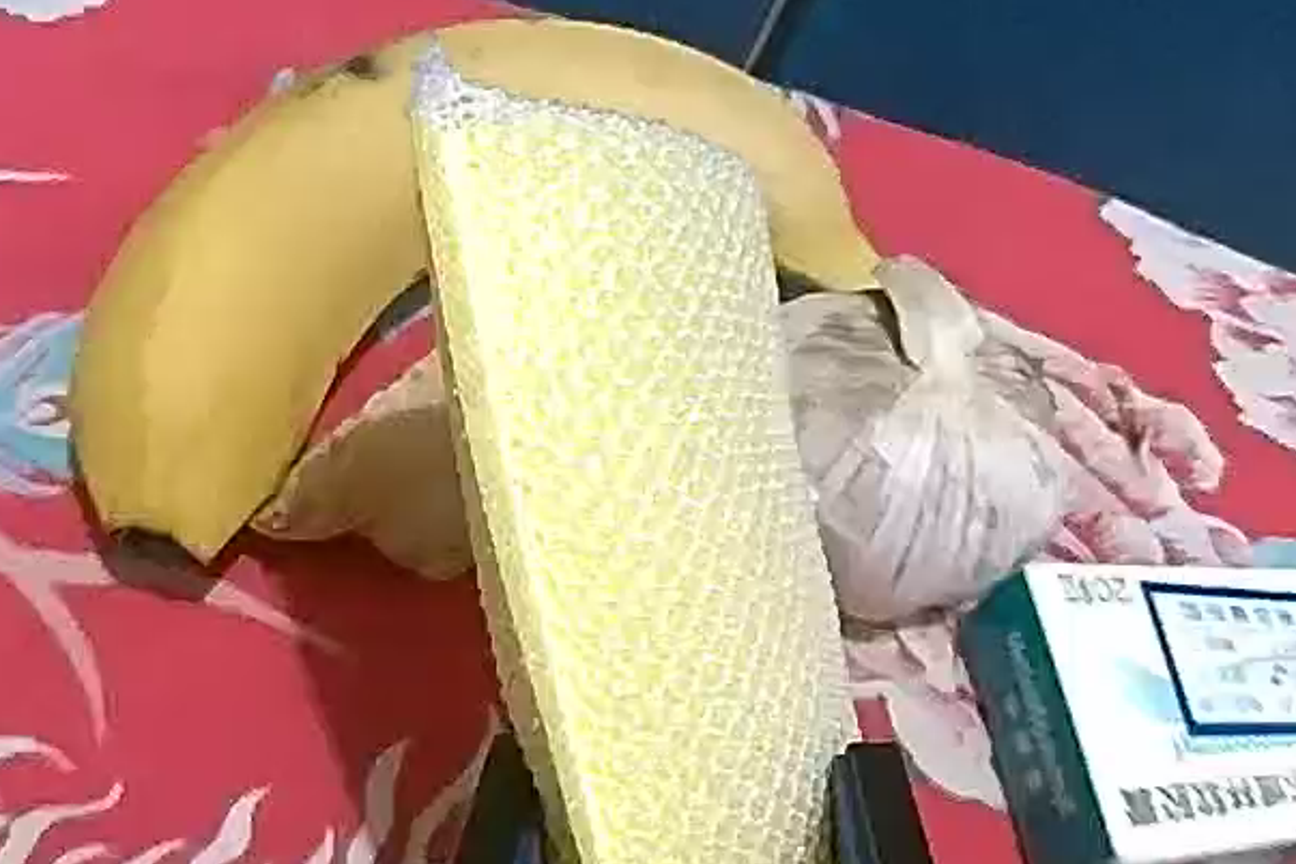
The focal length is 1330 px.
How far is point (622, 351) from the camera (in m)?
0.11
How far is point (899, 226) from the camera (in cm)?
27.4
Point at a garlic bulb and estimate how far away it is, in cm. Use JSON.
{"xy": [933, 463], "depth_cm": 18.5}
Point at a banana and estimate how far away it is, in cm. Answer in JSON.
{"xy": [241, 289], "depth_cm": 16.5}
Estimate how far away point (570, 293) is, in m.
0.10
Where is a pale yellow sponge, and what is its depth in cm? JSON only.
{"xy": [611, 336], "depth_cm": 10.6}
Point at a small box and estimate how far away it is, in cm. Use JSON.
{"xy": [1185, 725], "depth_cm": 18.8}
